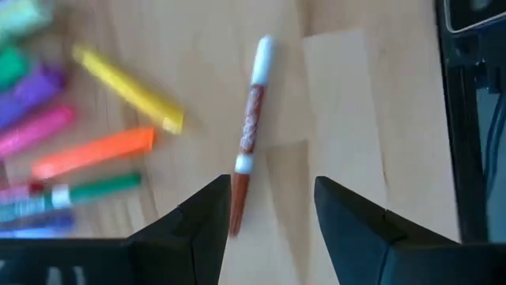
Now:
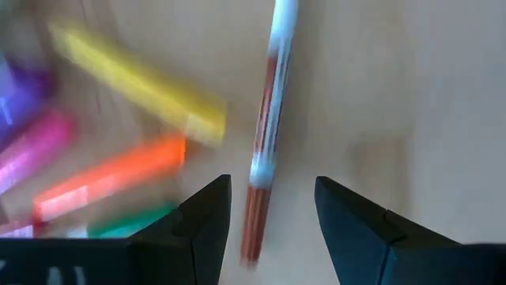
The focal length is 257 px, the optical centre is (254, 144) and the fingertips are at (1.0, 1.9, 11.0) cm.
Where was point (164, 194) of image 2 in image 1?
[133, 167]
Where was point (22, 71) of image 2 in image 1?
[48, 70]
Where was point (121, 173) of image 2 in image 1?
[104, 150]
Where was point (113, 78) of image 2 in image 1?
[110, 84]
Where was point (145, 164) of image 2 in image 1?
[123, 145]
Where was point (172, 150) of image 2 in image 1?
[144, 138]
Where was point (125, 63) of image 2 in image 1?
[122, 75]
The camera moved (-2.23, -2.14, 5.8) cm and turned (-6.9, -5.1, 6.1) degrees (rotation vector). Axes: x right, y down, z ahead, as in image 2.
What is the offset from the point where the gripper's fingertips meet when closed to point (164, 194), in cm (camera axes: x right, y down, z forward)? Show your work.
In image 1: (133, 167)
Lens distortion: small
Corrected for the turn = (133, 167) rotated by (6.9, 5.1, -6.1) degrees = (162, 147)
Parallax in y = 147 − 194 = -47 px
Pixels from centre = 147 − 144 = 3 px
Depth = (focal length × move down − pixels from centre × move ahead) / parallax = (257 × (-2.14) − 3 × 5.8) / (-47) = (-549.98 − 17.4) / (-47) = -567.38 / (-47) = 12.1 cm
Right of the camera = (x − centre x) × depth / focal length = (164 − 254) × 12.1 / 257 = -4.2 cm
Down from the camera = (y − centre y) × depth / focal length = (194 − 144) × 12.1 / 257 = 2.4 cm
Offset = (right, down, depth) − fingertips = (-4.2, 2.4, 12.1) − (1.0, 1.9, 11.0) = (-5.2, 0.5, 1.1) cm
Between the fingers? no
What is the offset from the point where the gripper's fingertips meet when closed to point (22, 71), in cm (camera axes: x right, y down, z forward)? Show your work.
In image 1: (48, 70)
Lens distortion: small
Corrected for the turn = (48, 70) rotated by (6.9, 5.1, -6.1) degrees = (69, 62)
Parallax in x = 69 − 22 = 47 px
Pixels from centre = 69 − 254 = -185 px
Depth = (focal length × move right − pixels from centre × move ahead) / parallax = (257 × (-2.23) − (-185) × 5.8) / 47 = (-573.11 − (-1073)) / 47 = 499.89 / 47 = 10.6 cm
Right of the camera ≈ -9.7 cm
Down from the camera ≈ -3.1 cm
Offset = (right, down, depth) − fingertips = (-9.7, -3.1, 10.6) − (1.0, 1.9, 11.0) = (-10.7, -5.0, -0.4) cm
Between the fingers? no
